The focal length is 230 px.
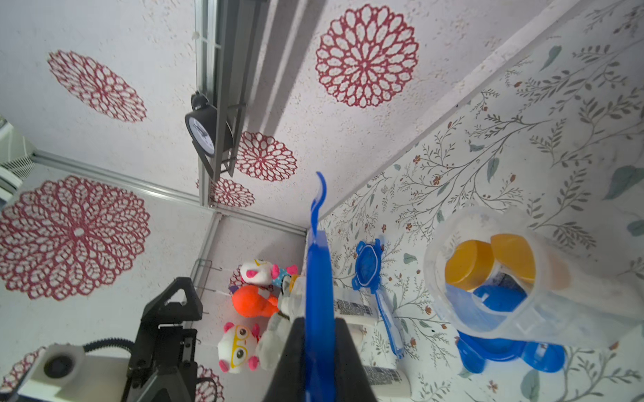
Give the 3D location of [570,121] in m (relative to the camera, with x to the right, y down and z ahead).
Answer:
(0.267, -0.080, 0.253)

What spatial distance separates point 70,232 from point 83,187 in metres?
0.15

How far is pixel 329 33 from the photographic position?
1.207ft

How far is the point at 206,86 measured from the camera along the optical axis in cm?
42.8

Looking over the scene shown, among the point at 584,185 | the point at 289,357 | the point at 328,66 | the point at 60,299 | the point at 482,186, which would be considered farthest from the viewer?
the point at 60,299

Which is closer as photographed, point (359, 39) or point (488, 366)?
point (488, 366)

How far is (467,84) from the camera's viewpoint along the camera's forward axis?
408 mm

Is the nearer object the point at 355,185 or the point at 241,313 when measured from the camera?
the point at 355,185

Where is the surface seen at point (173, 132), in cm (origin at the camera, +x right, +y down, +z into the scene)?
(-37.9, -16.5, 59.2)

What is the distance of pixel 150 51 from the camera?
1.356ft

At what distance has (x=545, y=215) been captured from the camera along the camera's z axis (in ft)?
0.82

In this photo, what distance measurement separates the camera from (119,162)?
2.461 feet

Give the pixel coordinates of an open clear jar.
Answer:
(513, 283)

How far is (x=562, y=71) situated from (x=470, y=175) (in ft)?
0.46

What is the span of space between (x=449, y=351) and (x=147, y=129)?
0.76 m

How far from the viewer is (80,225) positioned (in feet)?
2.47

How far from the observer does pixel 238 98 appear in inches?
14.28

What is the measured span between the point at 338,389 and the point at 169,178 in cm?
92.1
